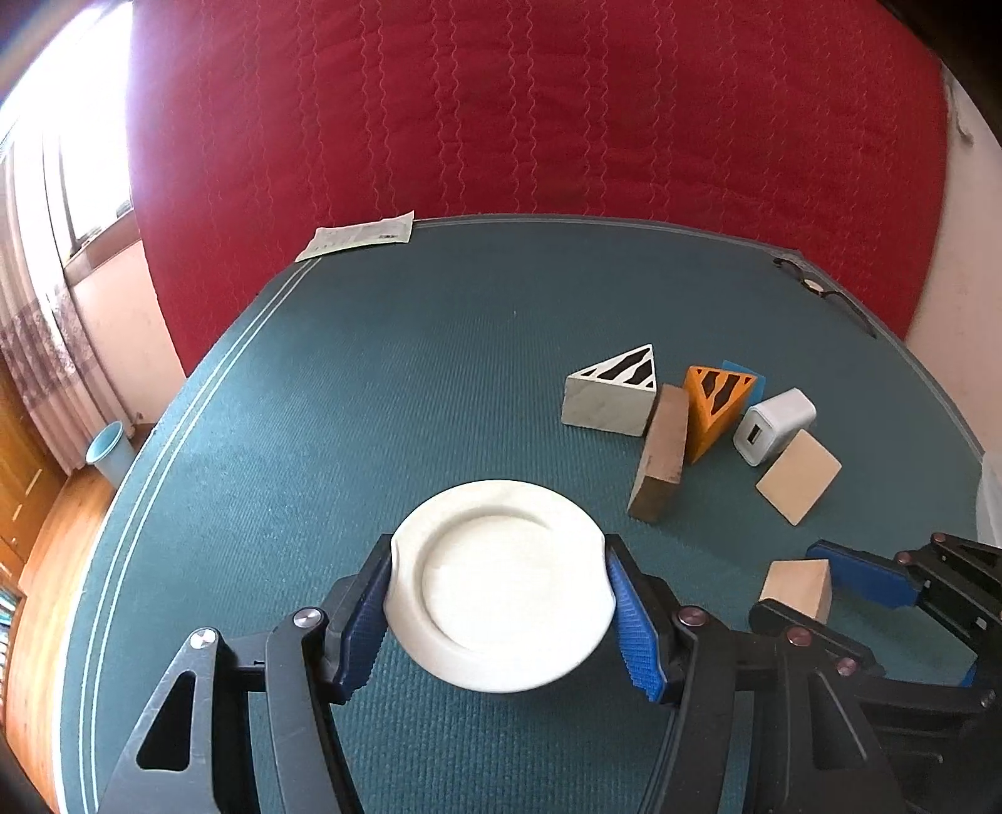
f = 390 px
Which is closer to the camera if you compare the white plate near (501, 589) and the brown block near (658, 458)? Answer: The white plate, by the look of it.
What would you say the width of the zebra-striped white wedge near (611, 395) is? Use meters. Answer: That'd be about 0.04 m.
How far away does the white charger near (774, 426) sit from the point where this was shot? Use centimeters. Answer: 15 cm from the camera.
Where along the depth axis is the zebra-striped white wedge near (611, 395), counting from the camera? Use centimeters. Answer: 17 cm, roughly.
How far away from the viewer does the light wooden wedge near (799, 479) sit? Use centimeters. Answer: Estimated at 15 cm.
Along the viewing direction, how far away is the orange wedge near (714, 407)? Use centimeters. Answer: It's about 16 cm away.
